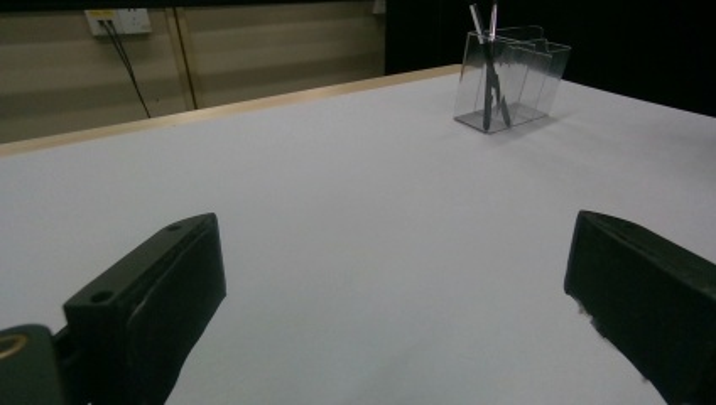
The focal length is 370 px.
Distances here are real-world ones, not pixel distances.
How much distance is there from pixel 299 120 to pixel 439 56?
4.065 feet

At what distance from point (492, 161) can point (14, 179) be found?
42.7cm

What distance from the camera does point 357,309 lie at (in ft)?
0.69

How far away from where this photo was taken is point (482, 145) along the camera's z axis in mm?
394

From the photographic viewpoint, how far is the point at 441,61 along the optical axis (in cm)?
150.7

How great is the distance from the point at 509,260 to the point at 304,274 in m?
0.14

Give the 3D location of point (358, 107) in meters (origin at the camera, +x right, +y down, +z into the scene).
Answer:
(0.000, -0.125, 0.475)

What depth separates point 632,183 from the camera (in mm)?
340

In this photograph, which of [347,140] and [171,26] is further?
[171,26]

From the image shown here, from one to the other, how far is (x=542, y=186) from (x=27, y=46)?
4.686ft

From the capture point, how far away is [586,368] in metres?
0.18

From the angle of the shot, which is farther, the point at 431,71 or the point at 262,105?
the point at 431,71

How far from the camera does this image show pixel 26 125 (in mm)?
1150

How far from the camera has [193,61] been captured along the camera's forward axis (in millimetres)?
1374

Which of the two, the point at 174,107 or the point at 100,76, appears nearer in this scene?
the point at 100,76

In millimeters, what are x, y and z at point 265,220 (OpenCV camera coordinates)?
(-69, 13, 273)

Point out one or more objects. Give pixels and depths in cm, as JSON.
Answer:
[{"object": "organizer", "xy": [510, 80], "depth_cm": 39.0}]

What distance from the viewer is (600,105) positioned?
0.52 m
